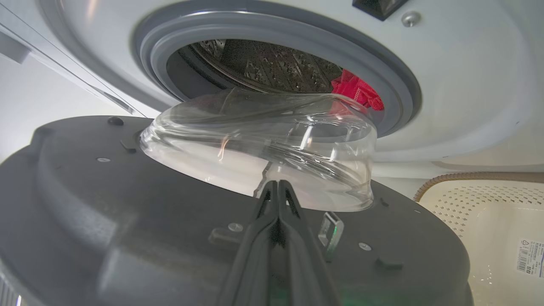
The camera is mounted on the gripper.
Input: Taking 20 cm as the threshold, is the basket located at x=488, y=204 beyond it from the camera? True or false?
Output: True.
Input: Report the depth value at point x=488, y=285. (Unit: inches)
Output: Point x=488, y=285 sits 13.4 in from the camera.
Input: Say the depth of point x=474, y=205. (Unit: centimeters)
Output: From the viewpoint of this photo, point x=474, y=205 is 34.5 cm away.
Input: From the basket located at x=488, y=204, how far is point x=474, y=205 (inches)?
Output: The segment joining the basket located at x=488, y=204 and point x=474, y=205 has a length of 0.8 in.
